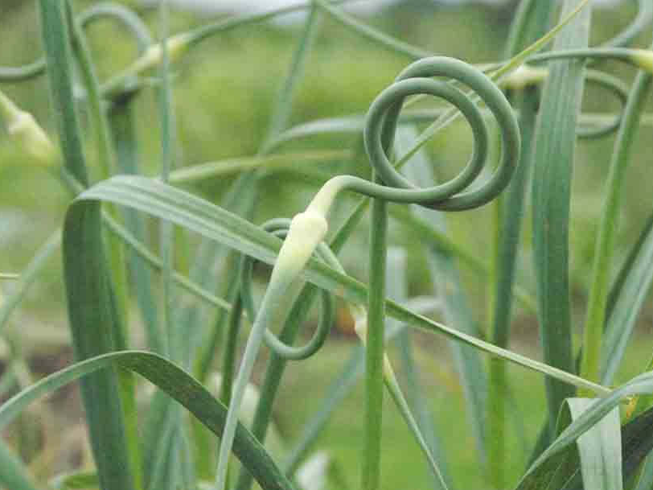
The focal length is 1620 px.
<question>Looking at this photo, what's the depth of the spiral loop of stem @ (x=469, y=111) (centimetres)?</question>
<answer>The camera is 60.4 centimetres from the spiral loop of stem @ (x=469, y=111).</answer>
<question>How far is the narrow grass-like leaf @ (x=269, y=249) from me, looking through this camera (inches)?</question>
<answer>Approximately 25.5 inches.</answer>
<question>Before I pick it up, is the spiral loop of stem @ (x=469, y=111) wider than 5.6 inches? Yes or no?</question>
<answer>No.</answer>
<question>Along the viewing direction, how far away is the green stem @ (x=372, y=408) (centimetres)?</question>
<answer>Roughly 69.8 centimetres from the viewpoint.</answer>
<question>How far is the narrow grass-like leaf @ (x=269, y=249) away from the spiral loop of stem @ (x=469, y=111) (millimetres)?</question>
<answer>approx 103 millimetres</answer>
